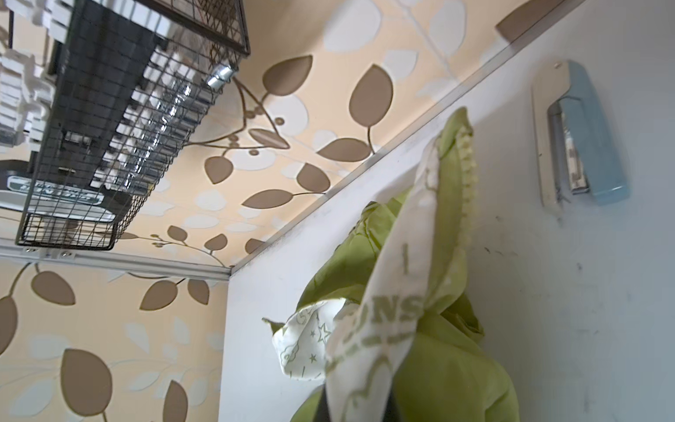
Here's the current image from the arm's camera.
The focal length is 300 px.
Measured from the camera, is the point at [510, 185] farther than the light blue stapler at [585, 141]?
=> yes
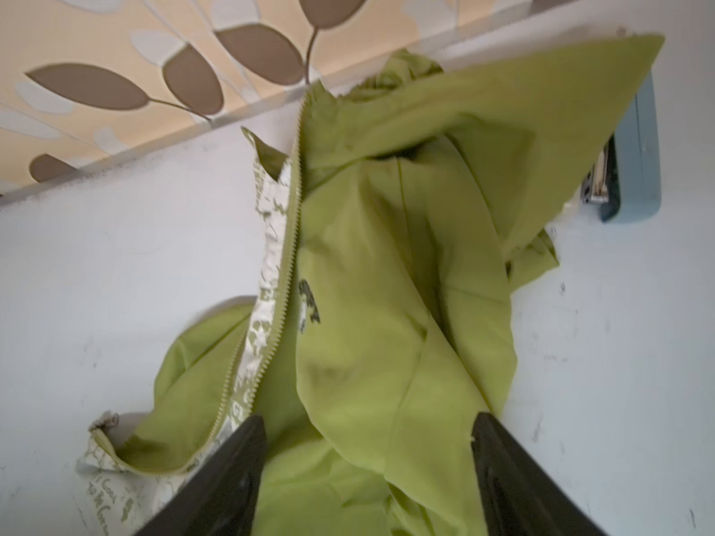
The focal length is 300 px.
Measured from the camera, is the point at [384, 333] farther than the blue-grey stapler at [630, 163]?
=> no
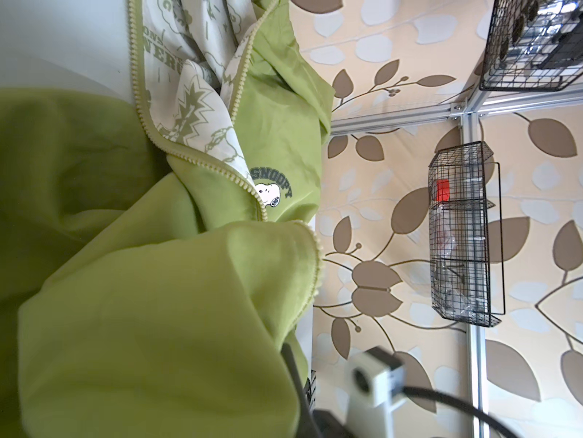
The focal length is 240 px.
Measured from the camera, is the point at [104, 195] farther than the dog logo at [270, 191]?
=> no
